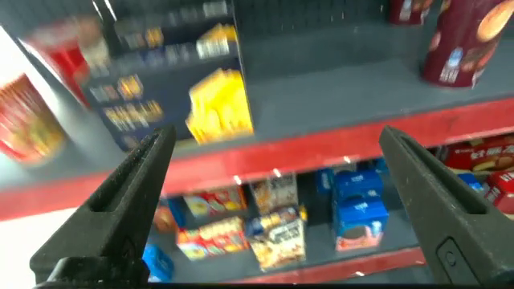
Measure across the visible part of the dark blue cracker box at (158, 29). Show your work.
Actual span ~ 15.8 cm
Edges: (118, 38), (232, 15)
Apparent span = sqrt((232 - 118)**2 + (38 - 15)**2) = 116 px
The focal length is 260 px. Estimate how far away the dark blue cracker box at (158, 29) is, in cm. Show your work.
Distance from the camera = focal length * actual span / apparent span = 260 * 15.8 / 116 = 35.4 cm
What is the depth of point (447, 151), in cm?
64.9
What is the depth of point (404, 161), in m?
0.10
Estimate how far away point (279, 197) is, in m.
0.65
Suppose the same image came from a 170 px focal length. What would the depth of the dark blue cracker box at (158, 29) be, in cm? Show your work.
Distance from the camera = focal length * actual span / apparent span = 170 * 15.8 / 116 = 23.2 cm
